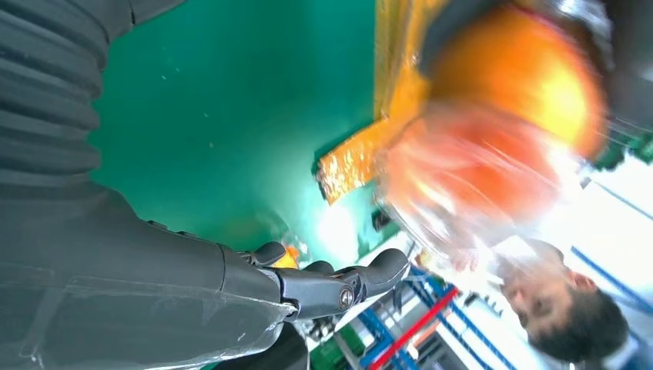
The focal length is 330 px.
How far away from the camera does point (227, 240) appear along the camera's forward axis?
1.447ft

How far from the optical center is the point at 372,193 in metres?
0.605

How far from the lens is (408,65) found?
406mm

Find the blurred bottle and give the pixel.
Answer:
(500, 123)
